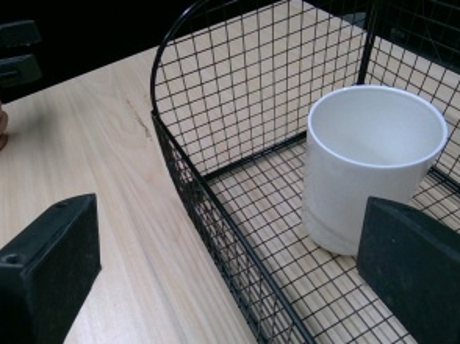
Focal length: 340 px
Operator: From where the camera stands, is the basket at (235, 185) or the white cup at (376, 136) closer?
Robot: white cup
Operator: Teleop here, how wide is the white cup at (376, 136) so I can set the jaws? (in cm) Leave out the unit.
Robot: 6.9
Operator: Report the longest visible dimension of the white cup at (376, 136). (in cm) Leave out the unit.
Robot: 11.4
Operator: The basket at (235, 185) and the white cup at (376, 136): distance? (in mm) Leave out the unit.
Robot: 128
